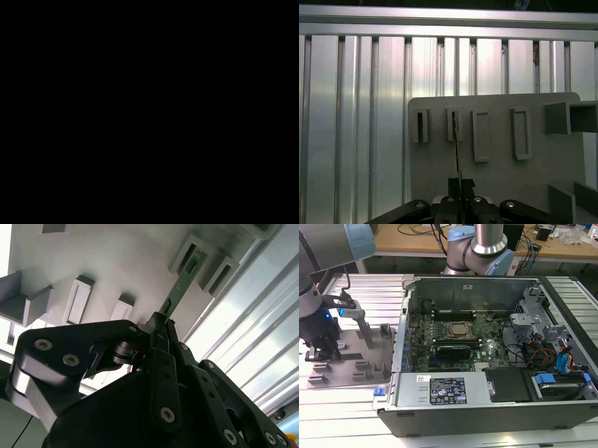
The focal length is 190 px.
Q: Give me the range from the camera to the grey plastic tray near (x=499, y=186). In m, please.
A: 0.213
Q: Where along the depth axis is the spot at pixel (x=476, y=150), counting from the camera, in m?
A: 0.204
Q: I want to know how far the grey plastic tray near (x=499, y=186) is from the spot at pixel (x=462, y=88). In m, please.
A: 0.123
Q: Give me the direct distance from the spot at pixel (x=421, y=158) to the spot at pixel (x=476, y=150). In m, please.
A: 0.063
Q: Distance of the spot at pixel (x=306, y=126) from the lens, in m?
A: 0.217
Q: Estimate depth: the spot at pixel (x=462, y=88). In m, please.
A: 0.224
